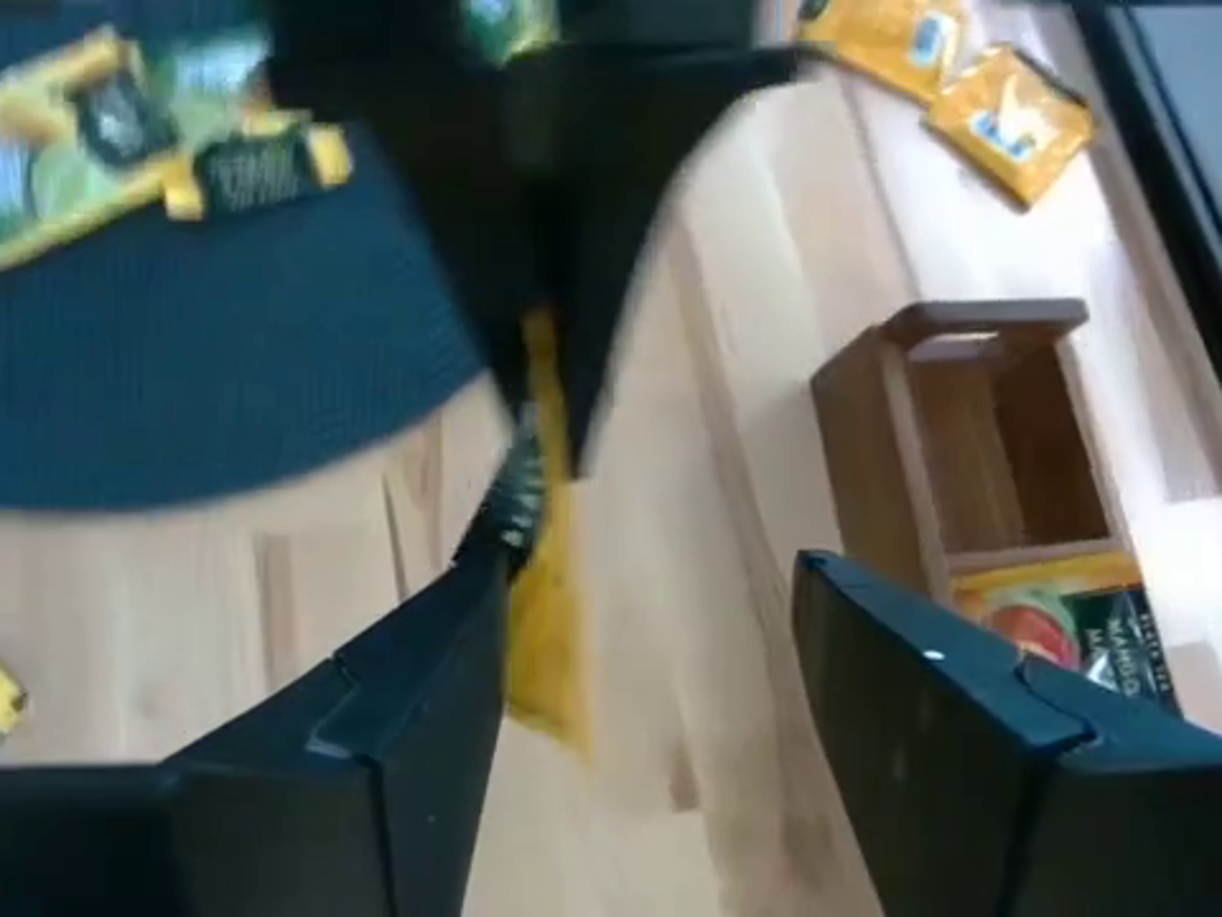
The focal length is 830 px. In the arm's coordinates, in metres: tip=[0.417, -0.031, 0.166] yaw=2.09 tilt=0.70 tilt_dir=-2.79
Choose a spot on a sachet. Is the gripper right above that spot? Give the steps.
Sachet: at (538, 599)
Where the gripper would land: (546, 682)
Gap right in the picture ~ -0.016 m
Gap up in the picture ~ 0.000 m
Picture right, in the arm's axes = (cos(yaw), sin(yaw)) = (cos(2.09), sin(2.09)) = (-0.496, 0.868)
Picture up, in the arm's axes = (-sin(yaw), cos(yaw)) = (-0.868, -0.496)
Move = gap right * picture right + gap up * picture up = -0.016 * (-0.496, 0.868) + 0.000 * (-0.868, -0.496) = (0.008, -0.014) m
Goal = tip + move = (0.417, -0.031) + (0.008, -0.014) = (0.425, -0.045) m
Length of the move = sqrt(0.008**2 + (-0.014)**2) = 0.016 m
Lined up (within 0.02 m)? 0.016 < 0.02, so yes
